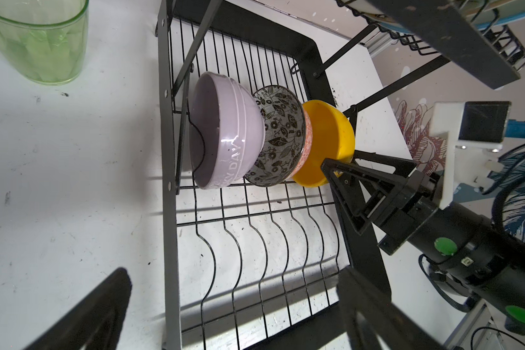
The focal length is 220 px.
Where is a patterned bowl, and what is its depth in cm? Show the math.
Location: (280, 106)
Edge pixels: (272, 185), (282, 86)
Apparent span = sqrt((282 - 272)**2 + (185 - 86)**2) = 100 px
Real span ~ 10.9 cm
Distance from the camera = focal length * real span / apparent span = 220 * 10.9 / 100 = 24.0 cm
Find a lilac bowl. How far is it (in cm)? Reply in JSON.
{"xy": [224, 111], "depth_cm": 18.2}
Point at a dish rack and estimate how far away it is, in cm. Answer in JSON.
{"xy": [263, 302], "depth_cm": 26.0}
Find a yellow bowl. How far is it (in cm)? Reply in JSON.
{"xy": [333, 132], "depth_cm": 26.8}
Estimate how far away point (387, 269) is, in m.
0.404
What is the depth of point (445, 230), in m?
0.192
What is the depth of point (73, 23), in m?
0.185
